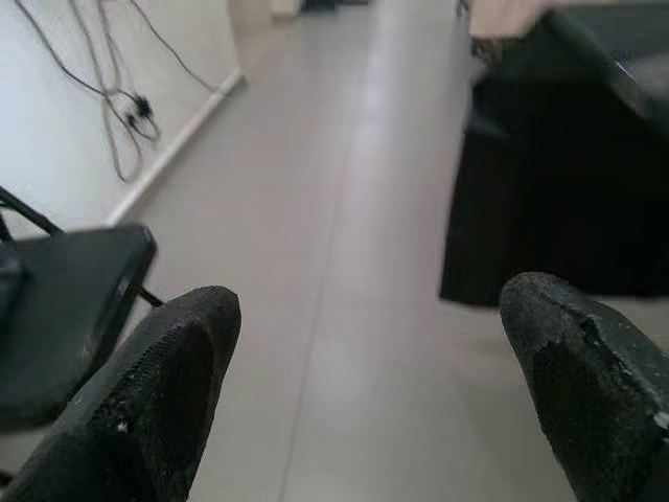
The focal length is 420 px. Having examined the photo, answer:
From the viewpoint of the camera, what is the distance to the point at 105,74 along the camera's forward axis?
119.6 cm

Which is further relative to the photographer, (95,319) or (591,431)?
(95,319)

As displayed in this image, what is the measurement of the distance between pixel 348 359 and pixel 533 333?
2.800 ft

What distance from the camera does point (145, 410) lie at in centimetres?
6.3

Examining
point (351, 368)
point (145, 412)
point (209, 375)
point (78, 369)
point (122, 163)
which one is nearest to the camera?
point (145, 412)

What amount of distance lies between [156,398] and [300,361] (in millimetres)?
885

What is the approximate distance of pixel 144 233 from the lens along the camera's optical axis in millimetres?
781

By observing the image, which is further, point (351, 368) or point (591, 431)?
point (351, 368)

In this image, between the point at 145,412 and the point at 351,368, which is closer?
the point at 145,412

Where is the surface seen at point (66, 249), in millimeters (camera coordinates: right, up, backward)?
(-472, -7, -744)

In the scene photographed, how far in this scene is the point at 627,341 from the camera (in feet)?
0.22

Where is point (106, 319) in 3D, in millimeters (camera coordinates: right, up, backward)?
(-341, -111, -631)

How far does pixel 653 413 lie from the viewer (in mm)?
62

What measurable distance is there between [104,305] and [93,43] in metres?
0.87

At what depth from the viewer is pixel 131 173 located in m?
1.32

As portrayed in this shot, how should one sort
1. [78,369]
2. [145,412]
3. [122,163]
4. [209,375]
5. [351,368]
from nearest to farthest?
[145,412], [209,375], [78,369], [351,368], [122,163]

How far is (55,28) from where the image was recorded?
1027mm

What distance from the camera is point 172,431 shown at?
0.07 metres

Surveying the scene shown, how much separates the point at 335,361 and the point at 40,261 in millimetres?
581

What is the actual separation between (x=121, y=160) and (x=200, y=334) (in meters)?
1.38

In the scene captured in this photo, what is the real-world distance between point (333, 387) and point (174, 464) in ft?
2.76

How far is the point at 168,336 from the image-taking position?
0.07 m

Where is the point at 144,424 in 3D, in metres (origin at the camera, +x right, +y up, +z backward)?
(-0.028, -0.026, -0.063)
